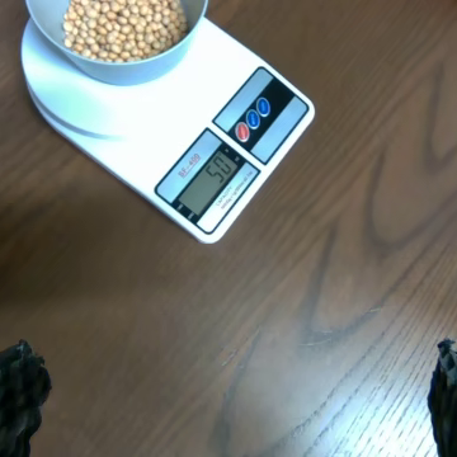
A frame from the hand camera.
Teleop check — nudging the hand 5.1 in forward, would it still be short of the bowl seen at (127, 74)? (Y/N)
Y
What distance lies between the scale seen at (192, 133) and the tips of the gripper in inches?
Right now, the scale seen at (192, 133) is 10.1 in from the gripper tips.
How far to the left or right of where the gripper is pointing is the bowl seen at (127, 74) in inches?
To line the gripper up with the bowl seen at (127, 74), it needs to move 3.1 in left.
